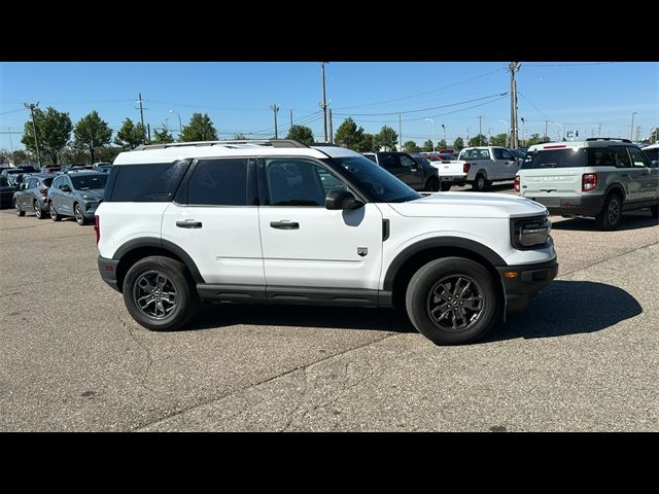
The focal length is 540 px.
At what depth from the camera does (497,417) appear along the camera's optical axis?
3504 millimetres

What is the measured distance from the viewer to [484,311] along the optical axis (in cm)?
475

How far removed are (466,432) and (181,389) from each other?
2151mm

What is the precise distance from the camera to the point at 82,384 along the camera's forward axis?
4.32 m

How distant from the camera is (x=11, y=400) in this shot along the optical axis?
13.3 feet

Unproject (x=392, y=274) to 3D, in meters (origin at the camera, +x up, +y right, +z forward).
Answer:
(-0.25, 0.57, 4.87)

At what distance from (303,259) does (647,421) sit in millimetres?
2987

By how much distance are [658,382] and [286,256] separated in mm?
3189

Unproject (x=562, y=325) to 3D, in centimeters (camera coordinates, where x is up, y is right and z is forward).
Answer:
(-77, 228, 525)

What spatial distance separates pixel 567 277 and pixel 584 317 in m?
1.89

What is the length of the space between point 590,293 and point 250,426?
15.2 feet

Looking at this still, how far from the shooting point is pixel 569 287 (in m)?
6.68

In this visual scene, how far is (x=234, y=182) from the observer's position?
5.36 meters

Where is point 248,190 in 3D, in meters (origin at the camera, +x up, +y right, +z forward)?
(0.55, -0.80, 5.29)

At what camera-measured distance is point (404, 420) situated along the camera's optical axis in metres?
3.52

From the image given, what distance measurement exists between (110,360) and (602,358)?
4232mm

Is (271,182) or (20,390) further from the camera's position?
(271,182)

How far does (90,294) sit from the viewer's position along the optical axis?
290 inches

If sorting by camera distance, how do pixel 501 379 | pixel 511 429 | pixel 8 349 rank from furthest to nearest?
pixel 8 349, pixel 501 379, pixel 511 429

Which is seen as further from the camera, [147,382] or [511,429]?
[147,382]

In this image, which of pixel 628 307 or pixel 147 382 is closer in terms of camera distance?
pixel 147 382

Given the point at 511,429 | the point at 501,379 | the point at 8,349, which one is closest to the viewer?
the point at 511,429

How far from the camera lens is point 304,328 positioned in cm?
548
